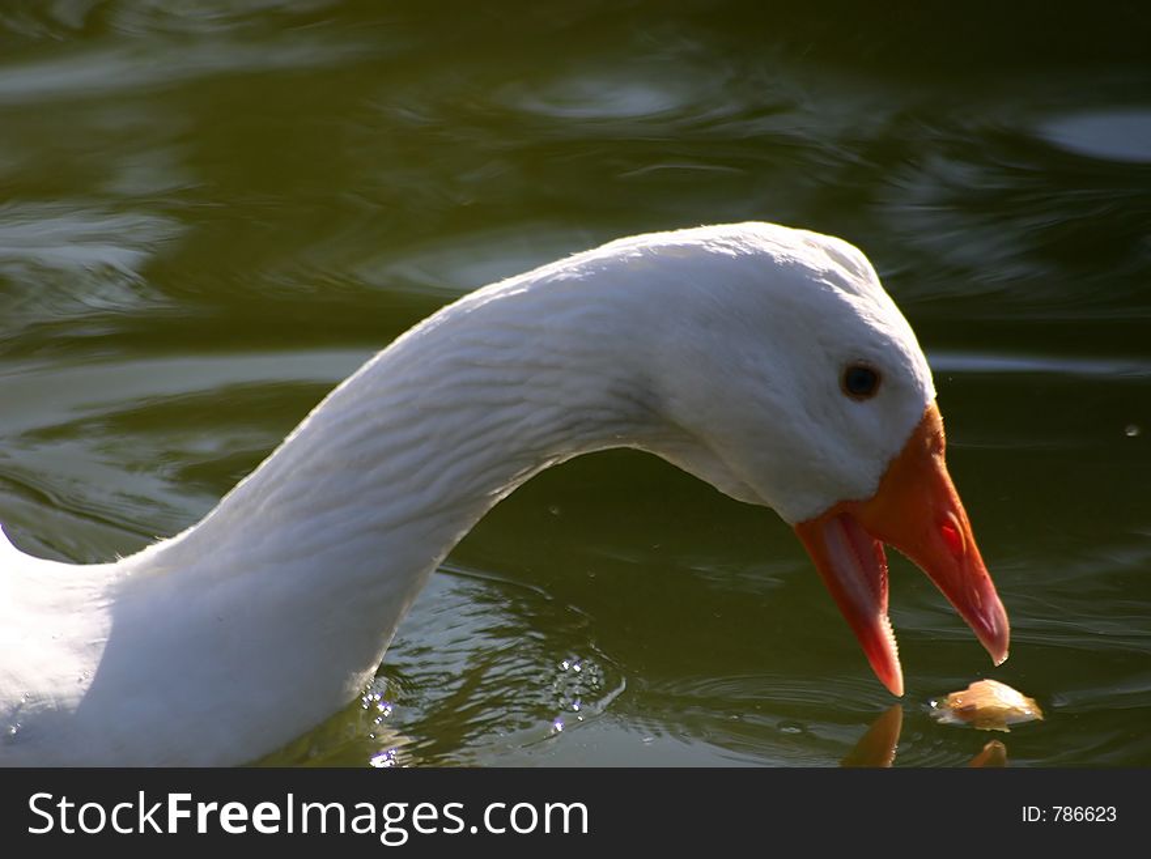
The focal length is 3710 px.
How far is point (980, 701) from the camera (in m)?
9.297
